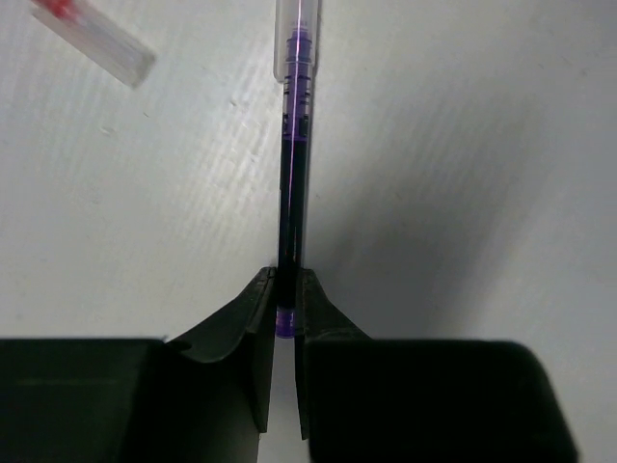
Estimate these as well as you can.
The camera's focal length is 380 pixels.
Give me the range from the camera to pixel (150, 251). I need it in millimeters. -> Approximately 155 mm
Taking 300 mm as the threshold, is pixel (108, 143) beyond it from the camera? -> No
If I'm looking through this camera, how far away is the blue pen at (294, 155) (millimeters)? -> Approximately 140 mm
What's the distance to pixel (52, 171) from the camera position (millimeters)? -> Approximately 151 mm
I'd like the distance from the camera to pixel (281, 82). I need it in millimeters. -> Approximately 139 mm
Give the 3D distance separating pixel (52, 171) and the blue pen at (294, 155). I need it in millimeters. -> Approximately 99 mm
